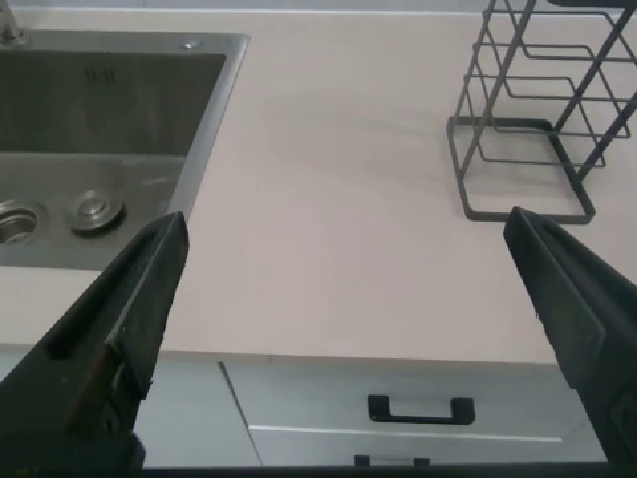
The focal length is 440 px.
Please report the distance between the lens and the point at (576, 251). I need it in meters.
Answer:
0.104 m
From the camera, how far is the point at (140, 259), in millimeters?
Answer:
103 mm
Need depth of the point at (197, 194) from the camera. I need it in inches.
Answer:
16.2 in
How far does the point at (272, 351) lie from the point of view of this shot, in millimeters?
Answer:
310 mm
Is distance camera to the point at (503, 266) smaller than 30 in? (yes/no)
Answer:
yes
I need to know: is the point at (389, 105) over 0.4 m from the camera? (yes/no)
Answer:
yes
